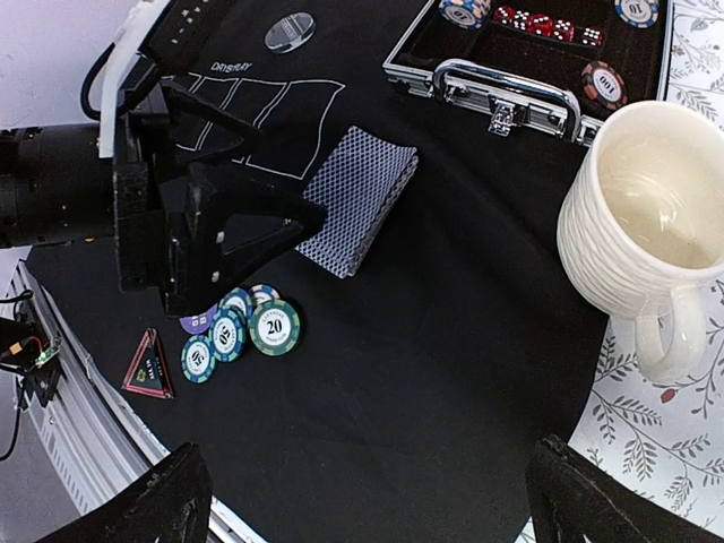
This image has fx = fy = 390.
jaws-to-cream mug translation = right: 17.4 centimeters, up: 3.5 centimeters and forward: 13.1 centimeters
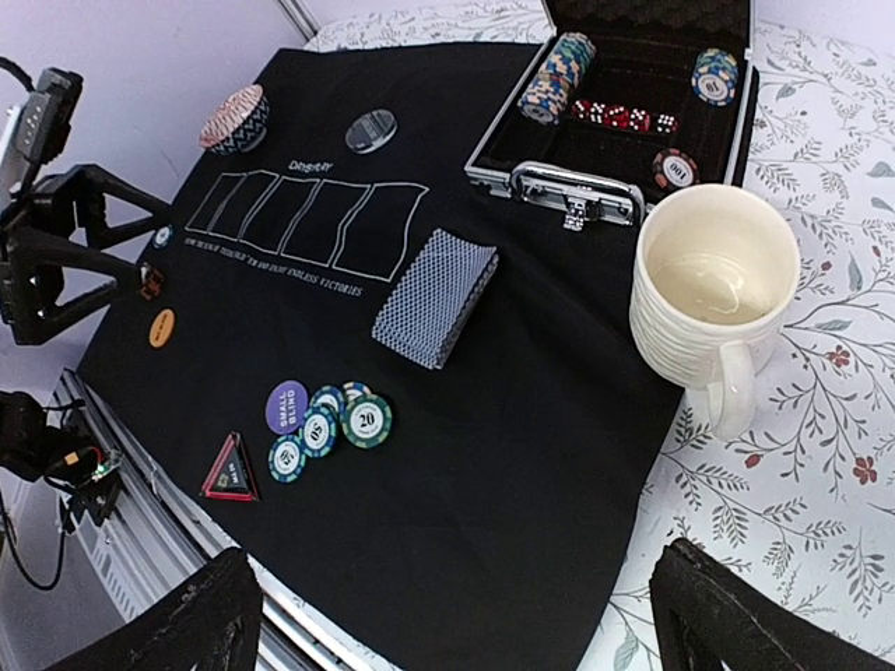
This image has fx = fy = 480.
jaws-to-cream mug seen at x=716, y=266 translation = right: 17.0 centimeters, up: 1.1 centimeters and forward: 20.1 centimeters
